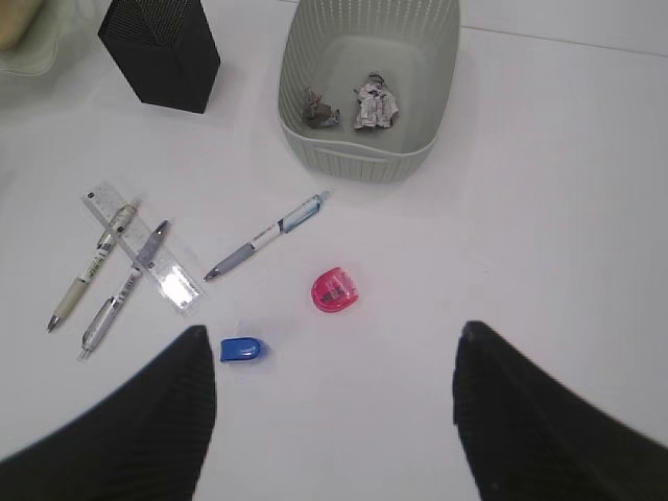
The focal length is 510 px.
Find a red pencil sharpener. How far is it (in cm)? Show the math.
Location: (336, 291)
Edges: (313, 301), (352, 281)
Apparent span = sqrt((352 - 313)^2 + (301 - 281)^2) = 44 px
Real span ≈ 4.1 cm
Depth = focal length * real span / apparent span = 510 * 4.1 / 44 = 47.5 cm
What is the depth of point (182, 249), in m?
0.51
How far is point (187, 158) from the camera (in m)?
0.54
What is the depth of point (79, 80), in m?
0.58
